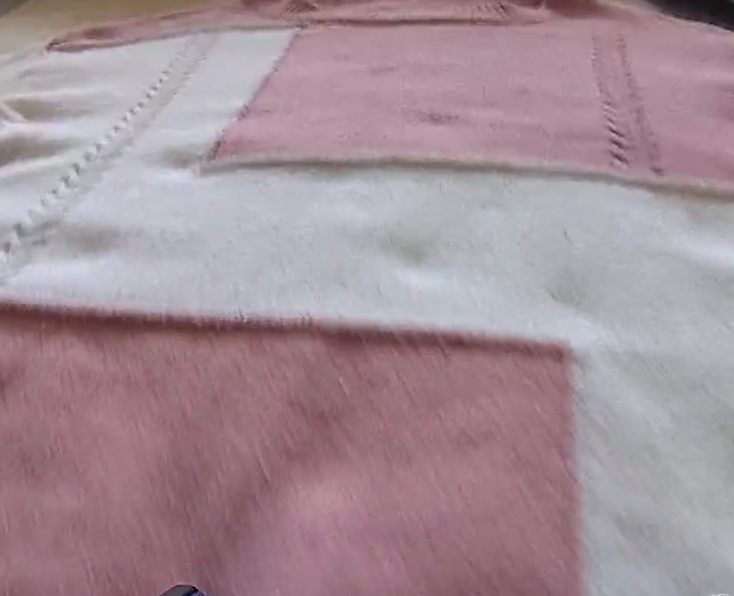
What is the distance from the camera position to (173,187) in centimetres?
28.8

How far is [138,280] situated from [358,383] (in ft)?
0.291

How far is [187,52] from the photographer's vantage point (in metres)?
0.431

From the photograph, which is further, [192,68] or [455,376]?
[192,68]

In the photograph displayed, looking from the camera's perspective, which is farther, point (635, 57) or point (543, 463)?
point (635, 57)

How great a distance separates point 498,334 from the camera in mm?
208

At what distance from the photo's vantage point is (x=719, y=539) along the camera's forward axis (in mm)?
149

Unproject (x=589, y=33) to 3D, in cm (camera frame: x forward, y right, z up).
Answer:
(42.6, 12.9, 16.6)

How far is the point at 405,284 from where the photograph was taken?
0.749ft

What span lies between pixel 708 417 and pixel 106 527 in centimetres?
15.3

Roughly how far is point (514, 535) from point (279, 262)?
0.401 feet

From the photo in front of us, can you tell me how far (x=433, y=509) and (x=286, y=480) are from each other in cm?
3.5

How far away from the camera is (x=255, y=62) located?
405mm

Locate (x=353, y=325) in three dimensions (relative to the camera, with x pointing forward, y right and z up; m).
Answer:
(0.213, -0.004, -0.008)

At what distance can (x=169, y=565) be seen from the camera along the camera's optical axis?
0.504 ft

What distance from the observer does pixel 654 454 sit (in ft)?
0.560

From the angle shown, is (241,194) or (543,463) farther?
(241,194)

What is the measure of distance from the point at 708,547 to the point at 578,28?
0.369 meters

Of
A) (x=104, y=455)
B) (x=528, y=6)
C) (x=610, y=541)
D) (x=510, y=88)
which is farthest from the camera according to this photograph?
(x=528, y=6)

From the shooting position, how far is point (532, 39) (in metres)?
0.413

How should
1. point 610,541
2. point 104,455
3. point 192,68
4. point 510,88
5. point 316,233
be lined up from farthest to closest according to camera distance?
1. point 192,68
2. point 510,88
3. point 316,233
4. point 104,455
5. point 610,541

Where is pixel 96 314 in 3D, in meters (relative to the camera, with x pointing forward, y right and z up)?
(0.224, -0.084, -0.003)

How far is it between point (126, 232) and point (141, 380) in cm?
8.2
